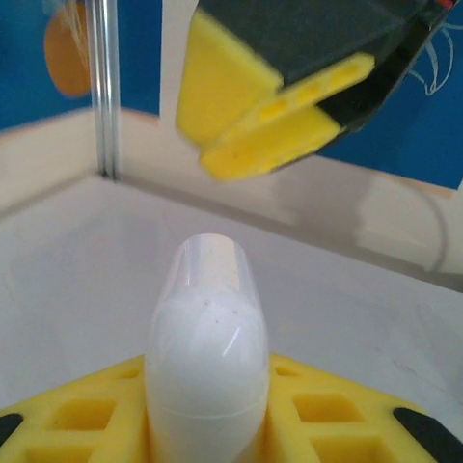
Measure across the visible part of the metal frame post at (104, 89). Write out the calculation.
Real span ≈ 5.3 cm
Opposite edges: (92, 90), (119, 89)
Span in the image = √((119 - 92)² + (90 - 89)²) = 27 px
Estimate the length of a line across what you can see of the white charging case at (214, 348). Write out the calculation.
Real span ≈ 2.0 cm
Opposite edges: (148, 348), (268, 348)
Span in the image = 268 - 148 = 120 px
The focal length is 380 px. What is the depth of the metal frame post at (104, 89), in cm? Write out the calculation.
Distance from the camera = focal length · real span / span in the image = 380 · 5.3 / 27 = 74.6 cm
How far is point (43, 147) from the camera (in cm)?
69.4
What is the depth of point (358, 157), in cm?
60.3
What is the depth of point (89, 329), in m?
0.441
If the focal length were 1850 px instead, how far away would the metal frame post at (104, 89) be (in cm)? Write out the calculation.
Distance from the camera = focal length · real span / span in the image = 1850 · 5.3 / 27 = 363.1 cm
